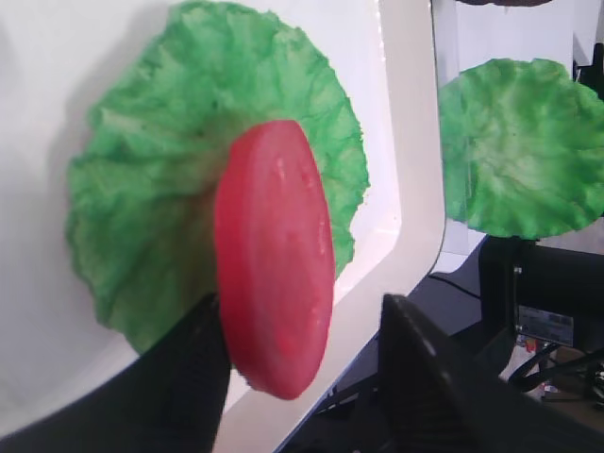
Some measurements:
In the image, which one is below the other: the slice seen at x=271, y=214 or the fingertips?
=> The fingertips appear below the slice seen at x=271, y=214 in the image.
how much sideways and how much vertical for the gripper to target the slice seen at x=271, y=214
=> 0.9 centimetres left and 2.8 centimetres up should do it.
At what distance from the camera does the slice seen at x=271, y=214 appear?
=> 11.0 centimetres.
